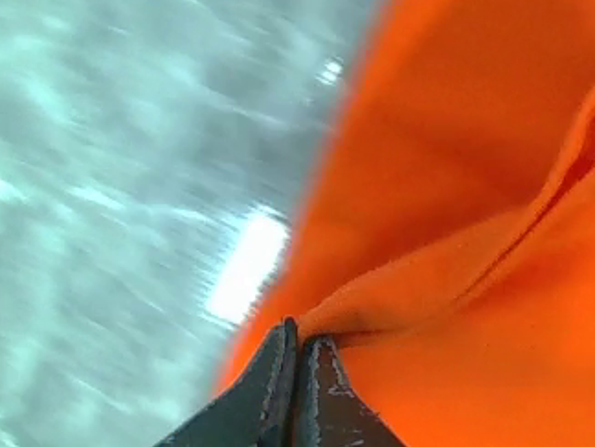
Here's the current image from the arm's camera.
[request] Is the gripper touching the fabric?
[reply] Yes, at its tips.
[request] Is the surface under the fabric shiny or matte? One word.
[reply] Shiny
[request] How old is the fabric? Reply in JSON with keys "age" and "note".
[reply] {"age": null, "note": "The photo can't show how old the fabric is."}
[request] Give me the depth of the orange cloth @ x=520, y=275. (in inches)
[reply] 8.1 inches
